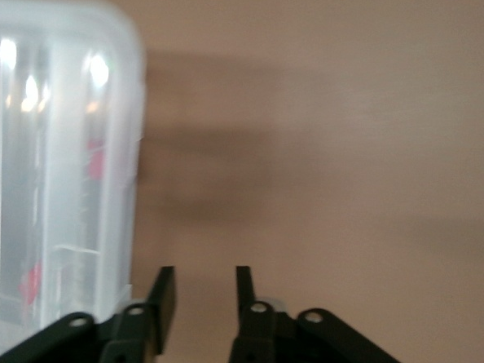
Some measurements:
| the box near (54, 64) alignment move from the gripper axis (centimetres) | left: 18 and up: 15 |
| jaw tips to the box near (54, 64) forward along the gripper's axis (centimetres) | 21 |
